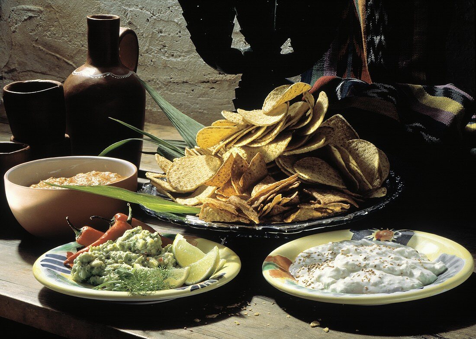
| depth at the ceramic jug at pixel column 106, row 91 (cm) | 122 |
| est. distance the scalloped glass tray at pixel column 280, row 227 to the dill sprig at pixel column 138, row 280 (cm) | 18 |
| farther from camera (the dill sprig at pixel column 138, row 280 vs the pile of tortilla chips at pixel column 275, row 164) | pile of tortilla chips |
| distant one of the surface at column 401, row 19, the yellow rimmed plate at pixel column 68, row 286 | surface at column 401, row 19 |
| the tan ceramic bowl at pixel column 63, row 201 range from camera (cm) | 100 |
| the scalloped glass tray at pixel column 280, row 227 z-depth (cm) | 93 |
